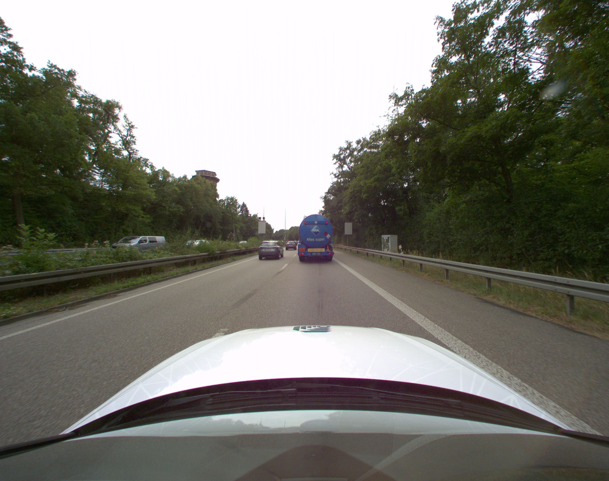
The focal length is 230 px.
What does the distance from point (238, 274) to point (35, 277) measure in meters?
6.11

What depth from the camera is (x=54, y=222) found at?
2176cm

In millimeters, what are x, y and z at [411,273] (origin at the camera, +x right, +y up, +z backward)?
(4340, -1447, -9664)

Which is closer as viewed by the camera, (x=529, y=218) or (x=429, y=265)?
(x=529, y=218)

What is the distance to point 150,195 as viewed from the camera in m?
28.8

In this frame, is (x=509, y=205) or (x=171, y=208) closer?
(x=509, y=205)

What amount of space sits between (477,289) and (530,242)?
4.03m

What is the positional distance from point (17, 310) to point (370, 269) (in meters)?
11.6

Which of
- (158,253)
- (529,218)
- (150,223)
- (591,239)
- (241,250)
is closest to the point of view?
(591,239)

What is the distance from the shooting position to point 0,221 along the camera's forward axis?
1805 cm

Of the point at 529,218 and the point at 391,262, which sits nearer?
the point at 529,218

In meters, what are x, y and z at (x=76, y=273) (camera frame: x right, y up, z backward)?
(-6.73, -0.97, -6.61)

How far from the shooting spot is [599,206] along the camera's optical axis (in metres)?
6.34

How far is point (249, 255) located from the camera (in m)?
23.8

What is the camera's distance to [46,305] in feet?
17.6

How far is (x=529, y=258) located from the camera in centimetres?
873

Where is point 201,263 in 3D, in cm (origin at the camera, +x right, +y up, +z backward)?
(-681, -155, -1449)

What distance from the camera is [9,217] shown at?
733 inches

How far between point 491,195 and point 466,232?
2.31 metres

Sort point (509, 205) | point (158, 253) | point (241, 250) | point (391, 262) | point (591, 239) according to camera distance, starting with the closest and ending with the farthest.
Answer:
point (591, 239) < point (509, 205) < point (158, 253) < point (391, 262) < point (241, 250)

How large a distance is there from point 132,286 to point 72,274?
5.48 ft

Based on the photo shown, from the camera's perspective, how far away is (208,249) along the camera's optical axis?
15.2 metres

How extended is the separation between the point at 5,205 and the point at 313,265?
26078mm
